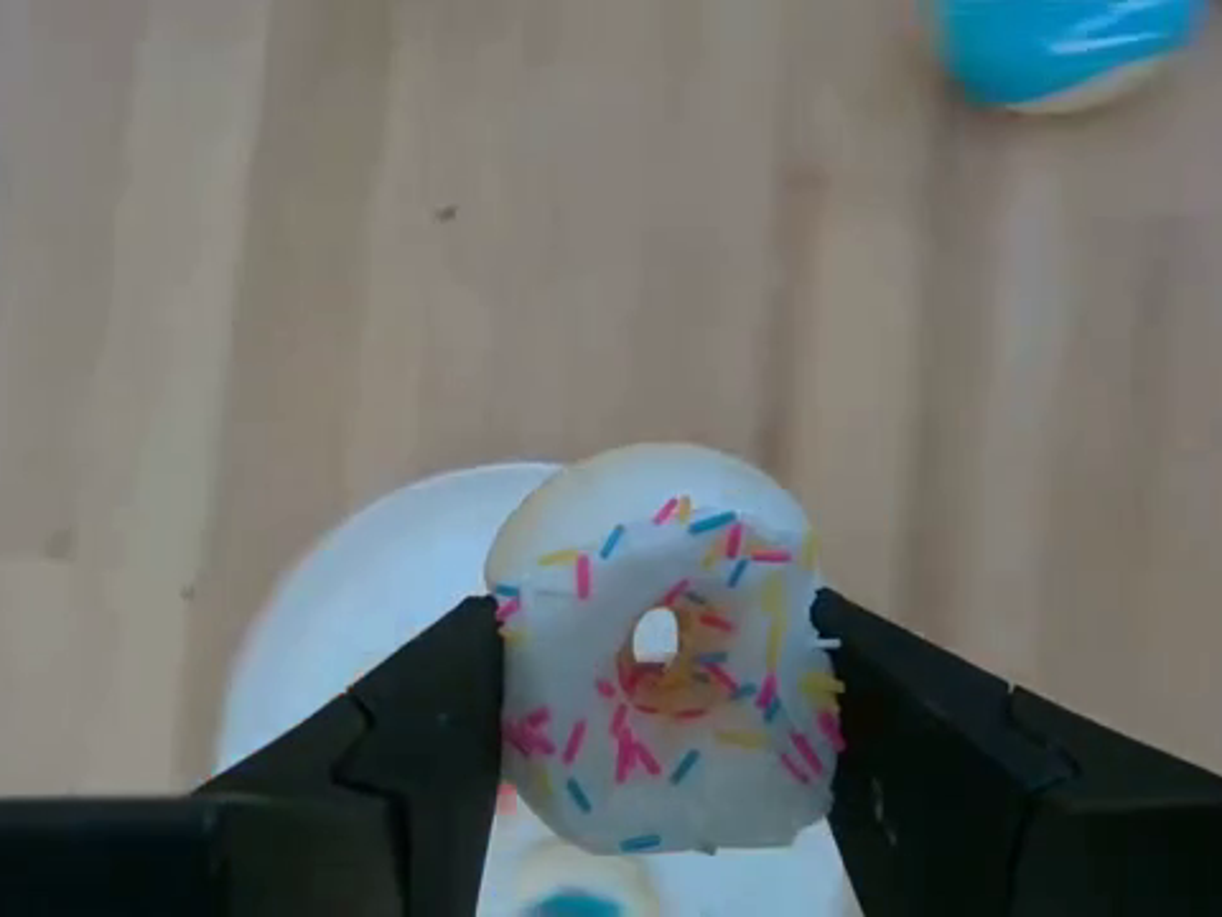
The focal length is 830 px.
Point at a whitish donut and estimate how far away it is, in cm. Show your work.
Position in the image: (668, 755)
Edges: (646, 448), (683, 848)
Size in pixels = √((683 - 646)² + (848 - 448)²) = 402 px
True size ≈ 4.7 cm
Depth = focal length · true size / size in pixels = 830 · 4.7 / 402 = 9.7 cm
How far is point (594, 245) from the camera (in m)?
0.281
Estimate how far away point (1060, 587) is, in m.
0.261
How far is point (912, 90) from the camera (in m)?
0.276
